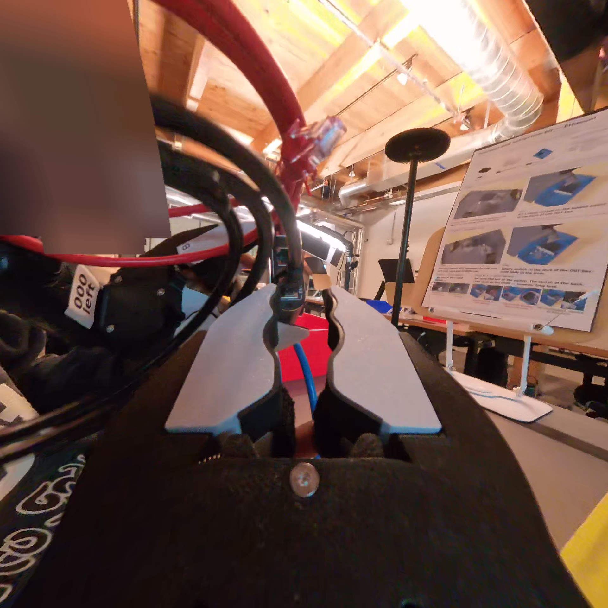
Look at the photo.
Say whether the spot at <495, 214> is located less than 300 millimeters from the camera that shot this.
No.
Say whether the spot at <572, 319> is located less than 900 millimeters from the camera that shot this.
Yes.
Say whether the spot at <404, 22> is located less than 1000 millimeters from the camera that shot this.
No.
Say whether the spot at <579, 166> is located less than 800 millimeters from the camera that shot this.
Yes.
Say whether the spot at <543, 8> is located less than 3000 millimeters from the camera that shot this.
Yes.
